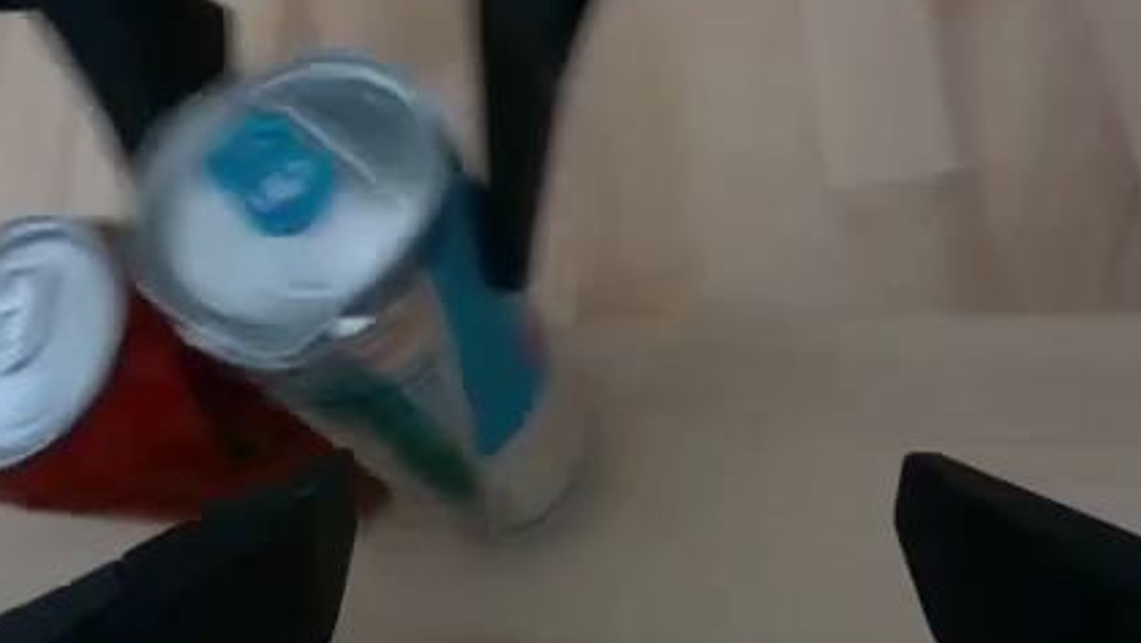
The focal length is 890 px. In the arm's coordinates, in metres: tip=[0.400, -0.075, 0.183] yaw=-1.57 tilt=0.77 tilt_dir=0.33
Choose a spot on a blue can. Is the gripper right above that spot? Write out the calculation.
Blue can: at (347, 276)
Spot straight below the gripper: (756, 600)
Offset right in the picture ≈ -0.041 m
Offset up in the picture ≈ 0.034 m
Picture right, in the arm's axes = (cos(yaw), sin(yaw)) = (cos(-1.57), sin(-1.57)) = (0.001, -1.000)
Picture up, in the arm's axes = (-sin(yaw), cos(yaw)) = (1.000, 0.001)
Move = offset right × picture right + offset up × picture up = -0.041 × (0.001, -1.000) + 0.034 × (1.000, 0.001) = (0.034, 0.041) m
New position = tip + move = (0.400, -0.075) + (0.034, 0.041) = (0.434, -0.034) m
Length of the move = √(0.034² + 0.041²) = 0.053 m
Lined up (within 0.02 m)? 0.053 ≥ 0.02, so no
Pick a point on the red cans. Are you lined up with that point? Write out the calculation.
Red cans: at (9, 377)
Spot straight below the gripper: (756, 600)
Offset right in the picture ≈ -0.130 m
Offset up in the picture ≈ 0.035 m
Picture right, in the arm's axes = (cos(yaw), sin(yaw)) = (cos(-1.57), sin(-1.57)) = (0.001, -1.000)
Picture up, in the arm's axes = (-sin(yaw), cos(yaw)) = (1.000, 0.001)
Move = offset right × picture right + offset up × picture up = -0.130 × (0.001, -1.000) + 0.035 × (1.000, 0.001) = (0.035, 0.130) m
New position = tip + move = (0.400, -0.075) + (0.035, 0.130) = (0.435, 0.055) m
Length of the move = √(0.035² + 0.130²) = 0.135 m
Lined up (within 0.02 m)? 0.135 ≥ 0.02, so no
